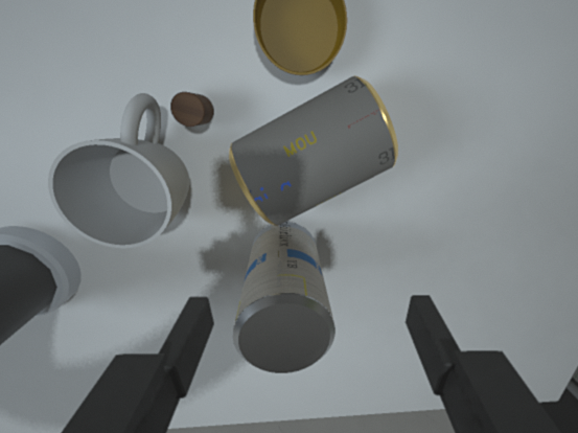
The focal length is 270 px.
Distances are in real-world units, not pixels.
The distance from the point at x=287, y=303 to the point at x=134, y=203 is 179 millimetres.
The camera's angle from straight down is 21°.
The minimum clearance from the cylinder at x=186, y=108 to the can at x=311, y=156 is 27 millimetres.
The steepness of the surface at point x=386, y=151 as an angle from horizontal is 24°.
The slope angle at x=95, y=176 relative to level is 82°.
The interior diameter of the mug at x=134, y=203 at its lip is 72 millimetres.
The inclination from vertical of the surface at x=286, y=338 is 90°.
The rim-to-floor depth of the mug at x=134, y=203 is 54 millimetres.
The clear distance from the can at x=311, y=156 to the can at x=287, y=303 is 13 millimetres.
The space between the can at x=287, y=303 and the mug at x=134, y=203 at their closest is 68 millimetres.
